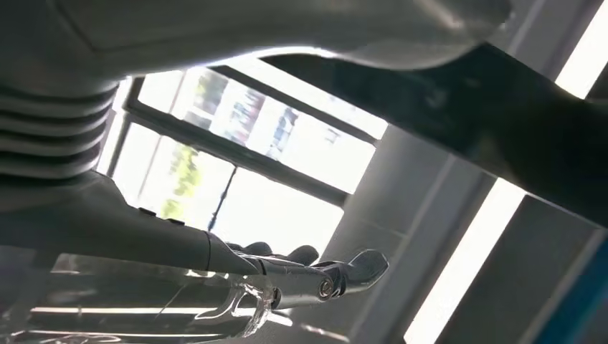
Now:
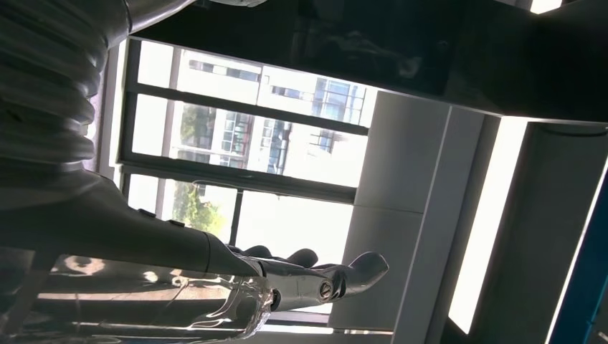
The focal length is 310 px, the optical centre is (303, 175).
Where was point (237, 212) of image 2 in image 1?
[228, 185]
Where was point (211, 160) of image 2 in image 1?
[213, 127]
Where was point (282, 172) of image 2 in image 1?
[281, 156]
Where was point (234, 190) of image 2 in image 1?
[231, 165]
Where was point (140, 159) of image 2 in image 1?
[146, 110]
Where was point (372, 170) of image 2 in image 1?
[369, 180]
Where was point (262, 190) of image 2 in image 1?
[257, 172]
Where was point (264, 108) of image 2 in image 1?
[278, 91]
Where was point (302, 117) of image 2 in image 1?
[315, 110]
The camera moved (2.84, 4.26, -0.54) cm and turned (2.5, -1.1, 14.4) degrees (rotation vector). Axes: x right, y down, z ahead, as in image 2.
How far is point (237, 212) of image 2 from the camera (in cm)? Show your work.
Same point in image 1: (228, 185)
Lens distortion: small
With the camera's turn undone = (228, 185) rotated by (-2.5, 1.1, -14.4) degrees = (240, 216)
Shift in y = 216 − 212 = 4 px, too small to triangulate
Estimated depth ≈ 256.7 cm
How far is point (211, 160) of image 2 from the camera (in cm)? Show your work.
Same point in image 1: (213, 127)
Lens distortion: small
With the camera's turn undone = (213, 127) rotated by (-2.5, 1.1, -14.4) degrees = (212, 164)
Shift in y = 164 − 160 = 4 px, too small to triangulate
Estimated depth ≈ 247.0 cm
